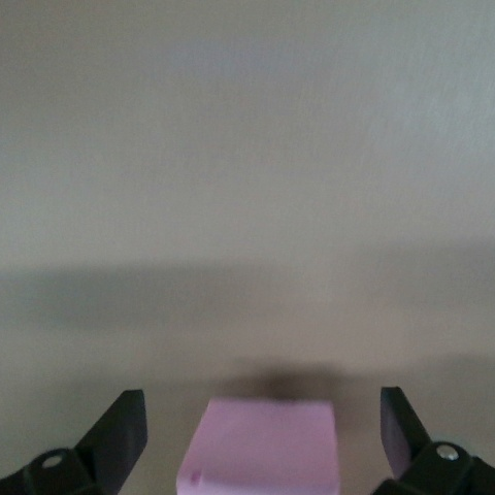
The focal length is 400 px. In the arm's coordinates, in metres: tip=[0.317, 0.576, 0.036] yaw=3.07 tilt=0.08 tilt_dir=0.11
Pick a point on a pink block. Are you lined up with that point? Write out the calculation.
Pink block: at (262, 443)
Spot straight below the gripper: (276, 353)
Gap right in the image: about -0.001 m
Gap up in the image: about -0.022 m
Image right, in the arm's axes = (cos(yaw), sin(yaw)) = (cos(3.07), sin(3.07)) = (-0.997, 0.072)
Image up, in the arm's axes = (-sin(yaw), cos(yaw)) = (-0.072, -0.997)
Move = gap right * image right + gap up * image up = -0.001 * (-0.997, 0.072) + (-0.022) * (-0.072, -0.997) = (0.003, 0.022) m
Target = tip + move = (0.317, 0.576) + (0.003, 0.022) = (0.320, 0.598) m
Length of the move = sqrt(0.003^2 + 0.022^2) = 0.022 m
Lined up (within 0.02 m)? 0.022 >= 0.02, so no
